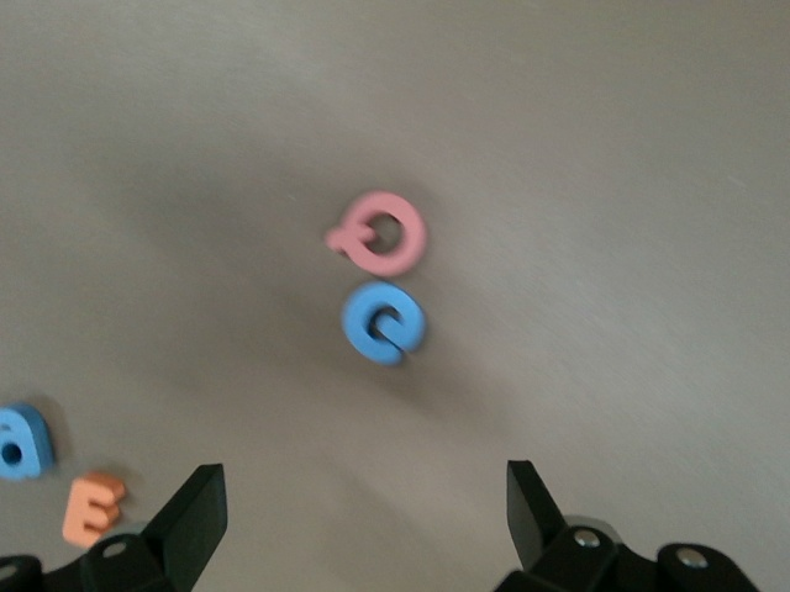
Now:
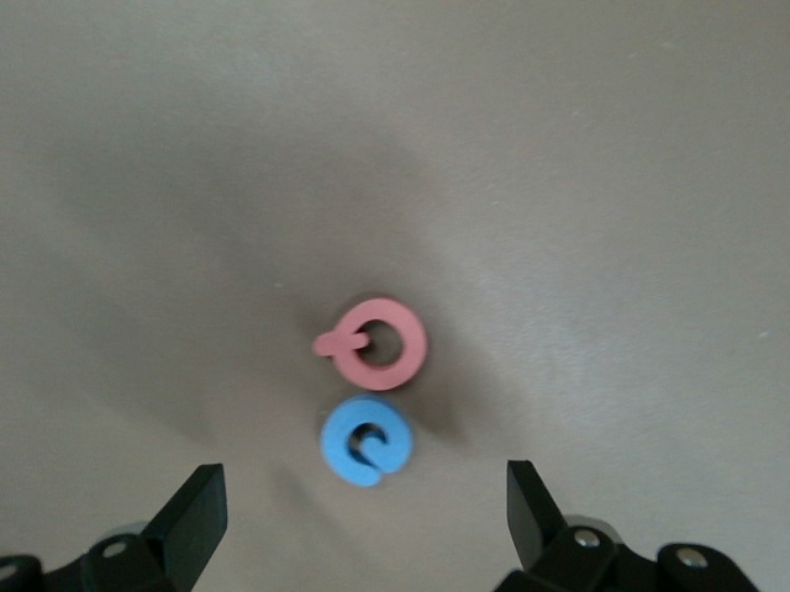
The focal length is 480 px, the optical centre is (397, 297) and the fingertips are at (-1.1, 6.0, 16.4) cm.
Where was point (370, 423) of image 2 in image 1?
[384, 308]
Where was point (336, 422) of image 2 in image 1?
[353, 307]
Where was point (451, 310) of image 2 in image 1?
[443, 198]
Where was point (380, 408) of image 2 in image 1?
[391, 291]
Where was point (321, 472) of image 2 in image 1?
[348, 357]
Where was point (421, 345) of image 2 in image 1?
[421, 232]
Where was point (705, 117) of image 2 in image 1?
out of view
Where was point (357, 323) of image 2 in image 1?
[361, 217]
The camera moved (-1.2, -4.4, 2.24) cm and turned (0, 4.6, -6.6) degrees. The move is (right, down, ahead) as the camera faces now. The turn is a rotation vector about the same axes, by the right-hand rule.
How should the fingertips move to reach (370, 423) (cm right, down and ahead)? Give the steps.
In image 1: (384, 308)
Lens distortion: small
Corrected for the turn = (384, 308) rotated by (0, -4.6, 6.6) degrees = (344, 304)
Shift in y = 304 - 423 = -119 px
Pixels from centre = 304 - 297 = 7 px
Depth = (focal length · move down - pixels from centre · move ahead) / shift = (480 · (-4.4) - 7 · 2.24) / (-119) = (-2112 - 15.68) / (-119) = -2127.68 / (-119) = 17.9 cm
Right of the camera = (x - centre x) · depth / focal length = (370 - 397) · 17.9 / 480 = -1.0 cm
Down from the camera = (y - centre y) · depth / focal length = (423 - 297) · 17.9 / 480 = 4.7 cm
From the fingertips = (right, down, depth) - fingertips = (-1.0, 4.7, 17.9) - (-1.1, 6.0, 16.4) = (0.1, -1.3, 1.5) cm
If I closed now, would that point be between the fingertips? no
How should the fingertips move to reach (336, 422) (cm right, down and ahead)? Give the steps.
In image 1: (353, 307)
Lens distortion: small
Corrected for the turn = (353, 307) rotated by (0, -4.6, 6.6) degrees = (313, 300)
Shift in y = 300 - 422 = -122 px
Pixels from centre = 300 - 297 = 3 px
Depth = (focal length · move down - pixels from centre · move ahead) / shift = (480 · (-4.4) - 3 · 2.24) / (-122) = (-2112 - 6.72) / (-122) = -2118.72 / (-122) = 17.4 cm
Right of the camera = (x - centre x) · depth / focal length = (336 - 397) · 17.4 / 480 = -2.2 cm
Down from the camera = (y - centre y) · depth / focal length = (422 - 297) · 17.4 / 480 = 4.5 cm
From the fingertips = (right, down, depth) - fingertips = (-2.2, 4.5, 17.4) - (-1.1, 6.0, 16.4) = (-1.1, -1.5, 1.0) cm
If I closed now, would that point be between the fingertips? maybe
